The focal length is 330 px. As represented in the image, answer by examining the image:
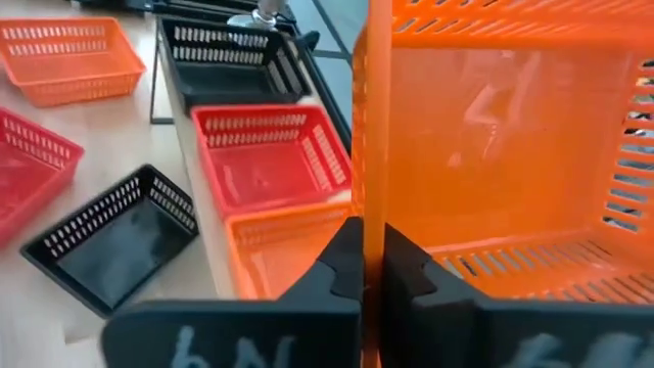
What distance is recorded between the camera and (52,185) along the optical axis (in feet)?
1.280

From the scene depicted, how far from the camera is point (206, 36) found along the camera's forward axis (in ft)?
1.656

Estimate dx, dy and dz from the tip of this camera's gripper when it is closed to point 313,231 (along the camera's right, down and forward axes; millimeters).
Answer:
(-25, 30, 239)

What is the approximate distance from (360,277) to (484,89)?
163 millimetres

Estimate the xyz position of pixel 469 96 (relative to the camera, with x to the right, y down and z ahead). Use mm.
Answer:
(81, -50, 188)

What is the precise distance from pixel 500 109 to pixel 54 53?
642 millimetres

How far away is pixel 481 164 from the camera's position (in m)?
0.199

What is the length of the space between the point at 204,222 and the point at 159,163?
0.241 metres

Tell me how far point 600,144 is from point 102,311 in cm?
48.9

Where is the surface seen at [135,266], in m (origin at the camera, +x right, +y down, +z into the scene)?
(-0.240, 0.102, 0.414)

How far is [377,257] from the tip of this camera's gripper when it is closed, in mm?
27

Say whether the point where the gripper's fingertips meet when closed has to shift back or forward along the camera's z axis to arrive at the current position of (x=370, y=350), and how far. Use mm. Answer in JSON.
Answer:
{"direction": "back", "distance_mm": 27}

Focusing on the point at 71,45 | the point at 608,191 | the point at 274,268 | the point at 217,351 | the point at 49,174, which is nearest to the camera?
the point at 217,351

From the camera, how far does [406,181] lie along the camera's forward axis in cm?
19.1

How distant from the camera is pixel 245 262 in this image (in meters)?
0.315

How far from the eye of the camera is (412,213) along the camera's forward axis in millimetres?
196

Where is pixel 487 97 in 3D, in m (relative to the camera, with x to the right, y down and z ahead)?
(0.093, -0.050, 0.191)

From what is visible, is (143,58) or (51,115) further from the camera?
(143,58)

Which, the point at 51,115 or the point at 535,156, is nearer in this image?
the point at 535,156

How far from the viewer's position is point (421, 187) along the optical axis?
194mm

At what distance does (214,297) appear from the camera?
1.440 feet

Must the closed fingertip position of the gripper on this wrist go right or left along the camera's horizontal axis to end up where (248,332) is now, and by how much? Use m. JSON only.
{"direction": "left", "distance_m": 0.019}

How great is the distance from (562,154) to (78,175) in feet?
1.769

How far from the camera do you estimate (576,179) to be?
0.216 m

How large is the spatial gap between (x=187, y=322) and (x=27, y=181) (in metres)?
0.518

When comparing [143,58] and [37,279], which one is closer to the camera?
[37,279]

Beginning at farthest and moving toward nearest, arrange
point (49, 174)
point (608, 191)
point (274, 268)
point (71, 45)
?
1. point (71, 45)
2. point (49, 174)
3. point (274, 268)
4. point (608, 191)
